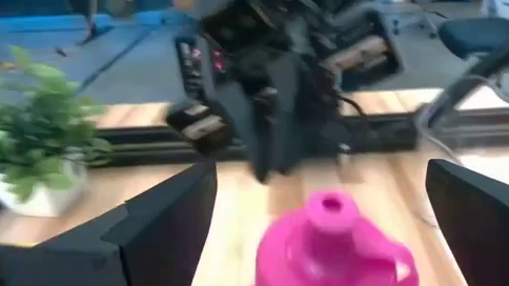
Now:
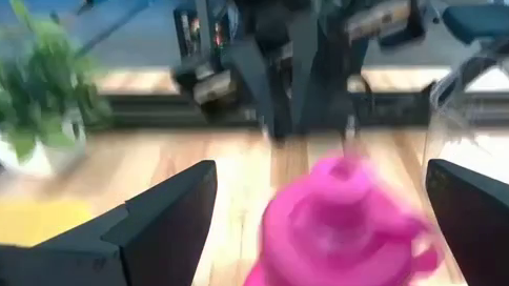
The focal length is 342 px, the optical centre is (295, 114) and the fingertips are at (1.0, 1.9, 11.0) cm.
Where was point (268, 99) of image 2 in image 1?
[253, 135]
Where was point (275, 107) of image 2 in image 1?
[260, 143]
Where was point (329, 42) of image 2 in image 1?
[311, 78]
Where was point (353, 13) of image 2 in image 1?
[333, 50]
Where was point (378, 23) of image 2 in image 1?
[357, 58]
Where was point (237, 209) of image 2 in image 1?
[232, 243]
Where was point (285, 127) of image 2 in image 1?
[270, 163]
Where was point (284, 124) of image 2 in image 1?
[269, 160]
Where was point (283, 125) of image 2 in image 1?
[269, 160]
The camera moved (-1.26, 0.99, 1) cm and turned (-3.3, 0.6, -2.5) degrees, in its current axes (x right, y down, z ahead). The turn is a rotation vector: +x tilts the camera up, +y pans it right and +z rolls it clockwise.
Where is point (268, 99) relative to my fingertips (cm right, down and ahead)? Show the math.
In image 1: (253, 135)
Lens distortion: small
Without the rotation = (253, 135) rotated by (3.3, -0.6, 2.5) degrees = (249, 113)
Parallax in x = 249 - 268 = -19 px
Pixels from centre = 249 - 295 = -46 px
Depth = (focal length * move right - pixels from centre * move ahead) / parallax = (342 * (-1.26) - (-46) * 1) / (-19) = (-430.92 - (-46)) / (-19) = -384.92 / (-19) = 20.3 cm
Right of the camera = (x - centre x) * depth / focal length = (268 - 295) * 20.3 / 342 = -1.6 cm
Down from the camera = (y - centre y) * depth / focal length = (99 - 114) * 20.3 / 342 = -0.9 cm
Offset = (right, down, depth) - fingertips = (-1.6, -0.9, 20.3) - (1.0, 1.9, 11.0) = (-2.6, -2.8, 9.3) cm
If I closed now, would that point be between the fingertips? no
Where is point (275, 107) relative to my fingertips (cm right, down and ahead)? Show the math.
In image 1: (260, 143)
Lens distortion: small
Without the rotation = (260, 143) rotated by (3.3, -0.6, 2.5) degrees = (256, 122)
Parallax in x = 256 - 275 = -19 px
Pixels from centre = 256 - 295 = -39 px
Depth = (focal length * move right - pixels from centre * move ahead) / parallax = (342 * (-1.26) - (-39) * 1) / (-19) = (-430.92 - (-39)) / (-19) = -391.92 / (-19) = 20.6 cm
Right of the camera = (x - centre x) * depth / focal length = (275 - 295) * 20.6 / 342 = -1.2 cm
Down from the camera = (y - centre y) * depth / focal length = (107 - 114) * 20.6 / 342 = -0.4 cm
Offset = (right, down, depth) - fingertips = (-1.2, -0.4, 20.6) - (1.0, 1.9, 11.0) = (-2.2, -2.3, 9.6) cm
If I closed now, would that point be between the fingertips? no
